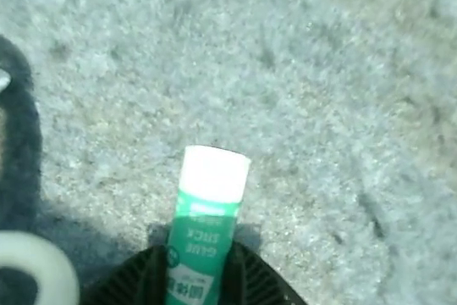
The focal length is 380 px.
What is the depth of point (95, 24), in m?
0.116
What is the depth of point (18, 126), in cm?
12.2
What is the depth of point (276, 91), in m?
0.118
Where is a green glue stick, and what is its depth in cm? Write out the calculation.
Location: (214, 172)
Edges: (168, 265), (221, 276)
Size in pixels = √((221 - 168)² + (276 - 265)²) = 54 px
Real size ≈ 1.7 cm
Distance from the camera = focal length · real size / size in pixels = 380 · 1.7 / 54 = 12.0 cm
